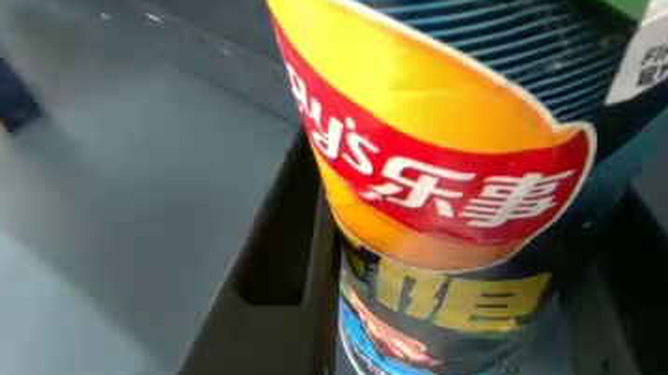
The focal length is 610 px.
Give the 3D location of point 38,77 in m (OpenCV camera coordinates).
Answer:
(-0.243, -0.092, 0.529)

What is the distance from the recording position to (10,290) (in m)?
0.413

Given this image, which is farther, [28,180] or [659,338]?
[28,180]

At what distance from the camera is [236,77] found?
465 mm

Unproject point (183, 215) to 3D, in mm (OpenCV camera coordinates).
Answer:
(-99, 18, 427)

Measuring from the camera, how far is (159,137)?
18.69 inches

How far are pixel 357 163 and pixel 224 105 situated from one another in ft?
1.379

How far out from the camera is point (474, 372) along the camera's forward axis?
0.116m

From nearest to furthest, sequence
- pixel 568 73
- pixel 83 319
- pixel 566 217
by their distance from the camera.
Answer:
pixel 568 73
pixel 566 217
pixel 83 319

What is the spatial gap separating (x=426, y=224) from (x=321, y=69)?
2.4 centimetres

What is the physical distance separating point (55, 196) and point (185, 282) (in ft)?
0.442

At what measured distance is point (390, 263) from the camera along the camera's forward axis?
0.283 feet

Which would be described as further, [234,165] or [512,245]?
[234,165]

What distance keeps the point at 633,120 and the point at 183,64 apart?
47.5 centimetres

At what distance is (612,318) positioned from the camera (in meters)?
0.081

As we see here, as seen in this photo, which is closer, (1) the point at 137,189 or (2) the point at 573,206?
(2) the point at 573,206

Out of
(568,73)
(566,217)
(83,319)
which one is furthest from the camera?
(83,319)

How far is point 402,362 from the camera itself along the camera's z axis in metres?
0.117

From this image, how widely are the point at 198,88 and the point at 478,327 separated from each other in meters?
0.426

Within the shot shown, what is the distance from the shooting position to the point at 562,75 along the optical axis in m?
0.052

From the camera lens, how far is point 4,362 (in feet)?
1.245

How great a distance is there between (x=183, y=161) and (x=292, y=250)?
38.0 cm

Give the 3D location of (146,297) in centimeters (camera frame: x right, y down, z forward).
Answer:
(-11.1, 6.6, 39.0)
